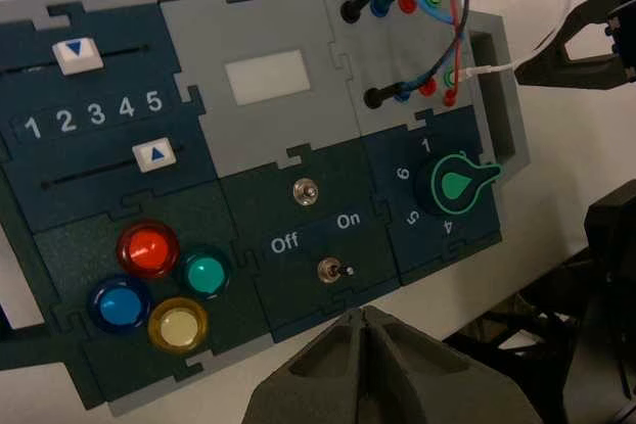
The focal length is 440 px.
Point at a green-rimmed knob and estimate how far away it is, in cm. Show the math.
Pixel: (454, 181)
Endpoints: (427, 211), (471, 160)
Span in the image = √((471 - 427)² + (211 - 160)²) = 67 px
True span ≈ 4.7 cm
Distance from the camera = focal length · true span / span in the image = 440 · 4.7 / 67 = 30.9 cm
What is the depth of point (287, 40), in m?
0.273
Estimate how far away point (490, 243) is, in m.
0.349
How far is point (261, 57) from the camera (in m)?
0.267
